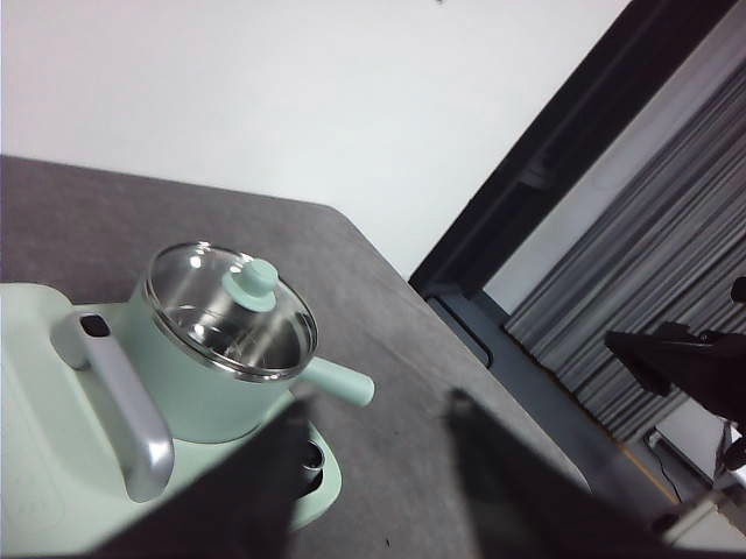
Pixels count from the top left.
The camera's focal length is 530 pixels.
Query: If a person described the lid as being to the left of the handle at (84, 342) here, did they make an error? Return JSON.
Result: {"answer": "yes"}
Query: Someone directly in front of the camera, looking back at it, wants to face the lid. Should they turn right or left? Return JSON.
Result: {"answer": "right"}
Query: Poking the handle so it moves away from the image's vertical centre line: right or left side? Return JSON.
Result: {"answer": "right"}
